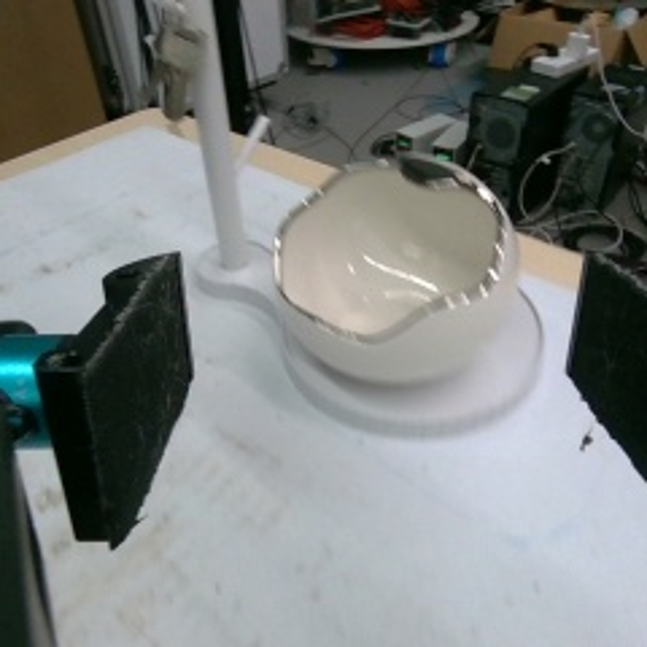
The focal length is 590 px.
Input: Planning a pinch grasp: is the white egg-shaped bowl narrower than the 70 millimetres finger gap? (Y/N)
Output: N.
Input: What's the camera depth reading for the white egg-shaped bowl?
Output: Approximately 370 millimetres.
